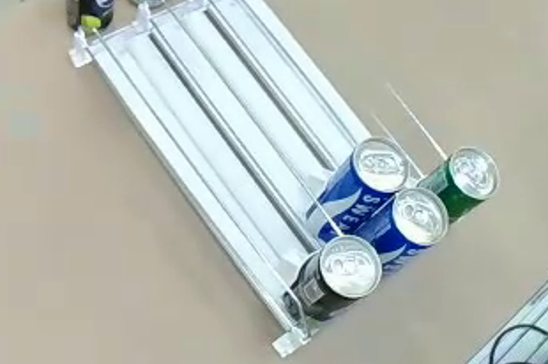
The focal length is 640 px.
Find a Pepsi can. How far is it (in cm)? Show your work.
Location: (409, 223)
Opposite edges: (388, 202), (422, 249)
Apparent span = sqrt((422 - 388)^2 + (249 - 202)^2) = 58 px
True span: about 4.8 cm
Depth = focal length * true span / apparent span = 640 * 4.8 / 58 = 53.0 cm
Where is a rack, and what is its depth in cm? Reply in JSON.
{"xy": [225, 94], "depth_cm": 65.6}
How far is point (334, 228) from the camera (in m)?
0.60
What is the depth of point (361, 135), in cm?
70.1
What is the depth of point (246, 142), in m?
0.65
